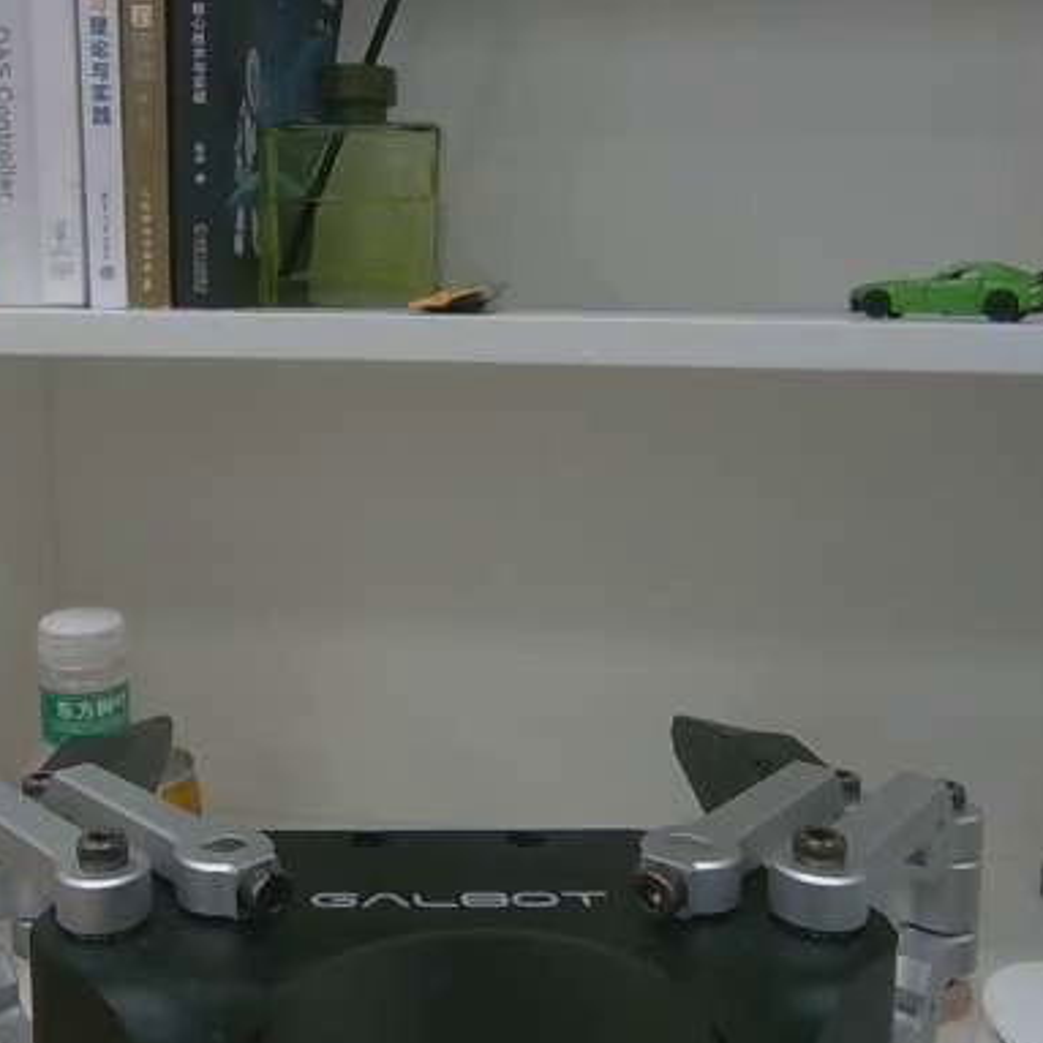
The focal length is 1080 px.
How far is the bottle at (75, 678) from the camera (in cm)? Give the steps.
Physical span ≈ 3.9 cm
Edge pixels: (39, 680), (126, 676)
Apparent span = √((126 − 39)² + (680 − 676)²) = 87 px
Distance from the camera = focal length × physical span / apparent span = 1080 × 3.9 / 87 = 48.4 cm
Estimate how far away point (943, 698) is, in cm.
66.9
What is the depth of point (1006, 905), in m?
0.630
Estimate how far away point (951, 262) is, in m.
0.620
